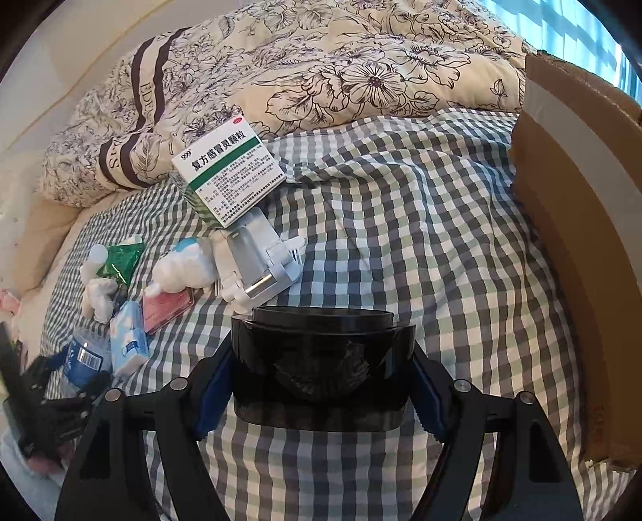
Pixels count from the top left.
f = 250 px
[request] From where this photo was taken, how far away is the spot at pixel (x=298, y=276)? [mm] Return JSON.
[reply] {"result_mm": 199}
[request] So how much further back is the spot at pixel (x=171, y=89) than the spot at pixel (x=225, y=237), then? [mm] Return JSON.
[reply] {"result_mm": 227}
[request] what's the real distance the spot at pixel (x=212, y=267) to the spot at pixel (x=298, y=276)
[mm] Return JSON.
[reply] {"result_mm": 82}
